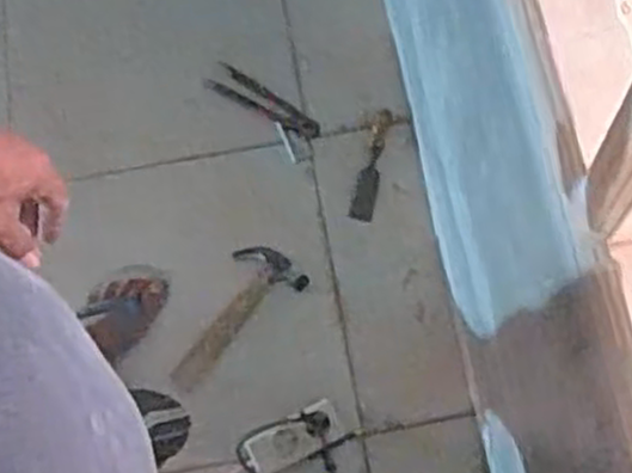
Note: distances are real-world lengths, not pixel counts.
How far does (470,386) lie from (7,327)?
111.0cm

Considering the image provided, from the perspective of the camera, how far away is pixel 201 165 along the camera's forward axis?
5.190 ft

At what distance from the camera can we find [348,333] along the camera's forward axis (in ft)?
4.756

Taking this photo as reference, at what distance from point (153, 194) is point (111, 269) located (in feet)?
0.474

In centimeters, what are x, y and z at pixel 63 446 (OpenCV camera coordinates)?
(-9.6, 8.0, 36.8)

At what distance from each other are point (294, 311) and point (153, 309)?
22.3 centimetres

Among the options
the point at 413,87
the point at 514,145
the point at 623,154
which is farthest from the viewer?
the point at 413,87

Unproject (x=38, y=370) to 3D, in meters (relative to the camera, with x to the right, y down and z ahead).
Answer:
(-0.108, 0.052, 0.375)

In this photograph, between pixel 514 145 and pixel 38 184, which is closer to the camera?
pixel 38 184

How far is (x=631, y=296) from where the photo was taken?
0.591 metres

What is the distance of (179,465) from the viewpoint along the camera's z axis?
4.580 feet

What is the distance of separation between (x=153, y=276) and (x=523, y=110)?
0.868 metres

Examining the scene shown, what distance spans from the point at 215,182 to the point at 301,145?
6.20 inches

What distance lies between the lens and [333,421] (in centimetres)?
140.9

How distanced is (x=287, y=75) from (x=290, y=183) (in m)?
0.215

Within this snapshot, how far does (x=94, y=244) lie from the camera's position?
154.2 centimetres

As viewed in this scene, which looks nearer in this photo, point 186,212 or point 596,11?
point 596,11

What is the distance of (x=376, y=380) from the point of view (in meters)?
1.427

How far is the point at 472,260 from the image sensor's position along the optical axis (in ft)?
3.830

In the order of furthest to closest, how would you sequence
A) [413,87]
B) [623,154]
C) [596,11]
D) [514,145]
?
[413,87]
[514,145]
[596,11]
[623,154]

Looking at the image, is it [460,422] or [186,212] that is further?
[186,212]

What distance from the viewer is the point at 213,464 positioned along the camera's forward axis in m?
1.396

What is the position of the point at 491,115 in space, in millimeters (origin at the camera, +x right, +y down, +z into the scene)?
(175, -121, 907)
